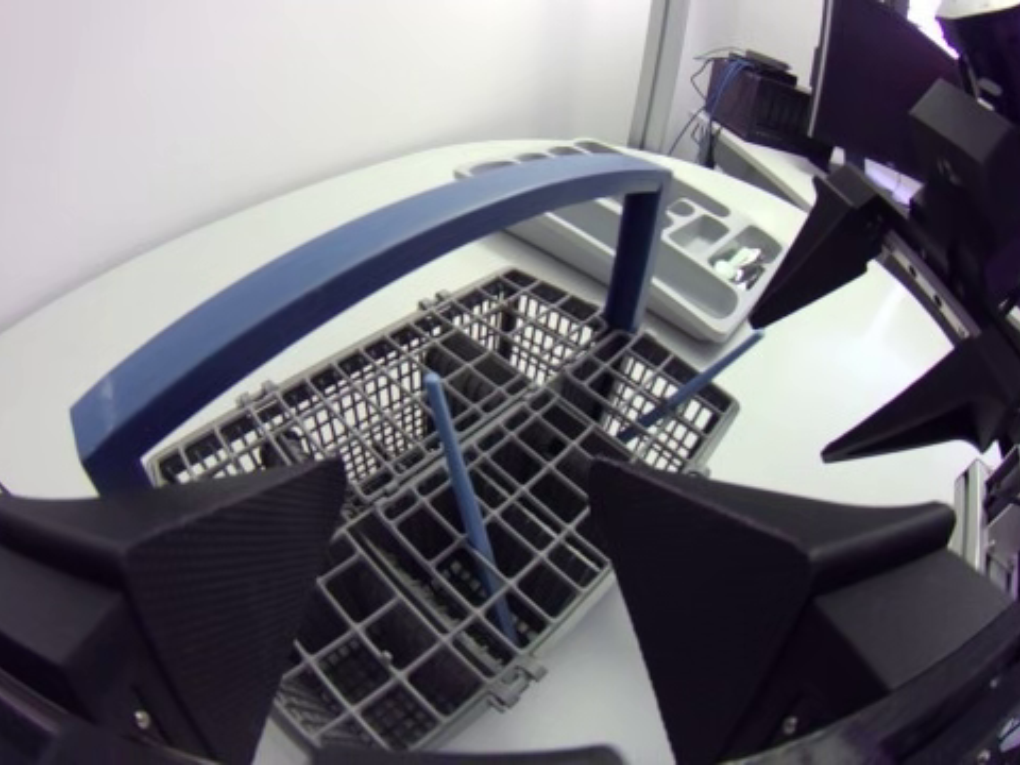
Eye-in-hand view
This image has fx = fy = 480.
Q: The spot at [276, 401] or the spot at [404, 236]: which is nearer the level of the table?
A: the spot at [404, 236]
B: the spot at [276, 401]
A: B
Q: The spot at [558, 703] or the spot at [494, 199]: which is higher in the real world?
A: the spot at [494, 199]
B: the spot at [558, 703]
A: A
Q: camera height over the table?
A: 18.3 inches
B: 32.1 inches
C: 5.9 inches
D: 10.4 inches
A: D
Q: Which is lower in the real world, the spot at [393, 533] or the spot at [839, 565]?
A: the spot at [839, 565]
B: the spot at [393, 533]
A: B
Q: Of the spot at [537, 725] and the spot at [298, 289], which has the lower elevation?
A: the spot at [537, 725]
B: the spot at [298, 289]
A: A
